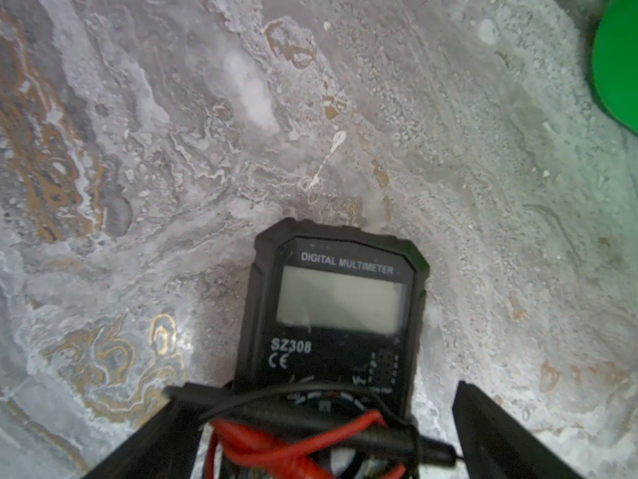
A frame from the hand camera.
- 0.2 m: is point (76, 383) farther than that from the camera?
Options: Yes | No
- No
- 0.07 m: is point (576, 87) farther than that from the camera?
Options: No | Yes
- Yes
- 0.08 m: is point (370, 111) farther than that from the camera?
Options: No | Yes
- Yes
